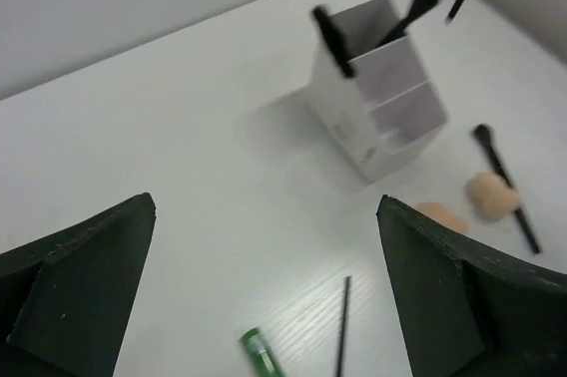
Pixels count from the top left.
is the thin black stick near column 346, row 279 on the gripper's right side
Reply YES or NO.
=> YES
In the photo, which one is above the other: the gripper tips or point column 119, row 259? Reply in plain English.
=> The gripper tips appear above point column 119, row 259 in the photo.
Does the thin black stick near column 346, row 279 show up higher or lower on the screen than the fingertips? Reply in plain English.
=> The thin black stick near column 346, row 279 is lower in the picture.
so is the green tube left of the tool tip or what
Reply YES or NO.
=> YES
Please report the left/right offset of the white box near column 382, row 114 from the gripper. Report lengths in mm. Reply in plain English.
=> The off-center distance of the white box from the gripper centerline is 119 millimetres to the right.
